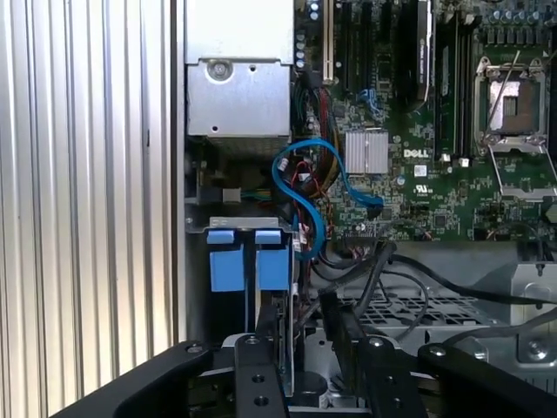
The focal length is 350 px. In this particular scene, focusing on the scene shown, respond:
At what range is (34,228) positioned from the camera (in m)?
0.371

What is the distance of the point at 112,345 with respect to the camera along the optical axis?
37.9 cm

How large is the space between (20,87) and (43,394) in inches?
13.18

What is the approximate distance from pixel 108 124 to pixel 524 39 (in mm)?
450

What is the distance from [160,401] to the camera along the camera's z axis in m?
0.095

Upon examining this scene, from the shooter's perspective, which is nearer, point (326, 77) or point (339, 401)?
point (339, 401)

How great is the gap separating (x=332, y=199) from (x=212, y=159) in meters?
0.150

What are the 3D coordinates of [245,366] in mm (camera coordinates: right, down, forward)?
(-9, 44, 99)

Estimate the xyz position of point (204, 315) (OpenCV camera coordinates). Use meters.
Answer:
(-0.061, 0.084, 0.284)

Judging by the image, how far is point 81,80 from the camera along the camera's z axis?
0.366 meters

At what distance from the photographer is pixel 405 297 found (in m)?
0.373

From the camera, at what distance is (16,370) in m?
0.374

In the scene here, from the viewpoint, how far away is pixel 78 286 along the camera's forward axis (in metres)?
0.375

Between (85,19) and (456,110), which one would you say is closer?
(456,110)

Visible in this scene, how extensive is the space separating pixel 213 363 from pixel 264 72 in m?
0.168

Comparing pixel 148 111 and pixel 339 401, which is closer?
pixel 339 401

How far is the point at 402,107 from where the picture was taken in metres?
0.356
